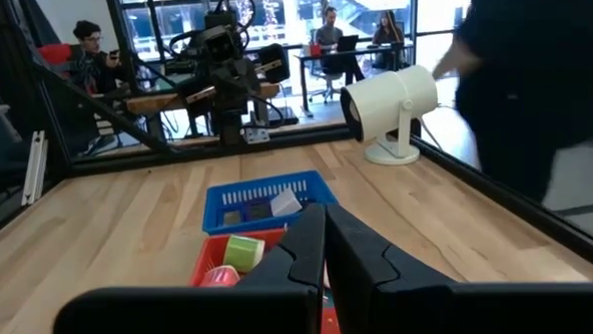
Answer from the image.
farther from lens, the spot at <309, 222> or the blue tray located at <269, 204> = the blue tray located at <269, 204>
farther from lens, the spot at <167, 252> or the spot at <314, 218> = the spot at <167, 252>
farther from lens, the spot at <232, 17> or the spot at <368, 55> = the spot at <368, 55>
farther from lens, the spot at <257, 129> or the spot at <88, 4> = the spot at <88, 4>
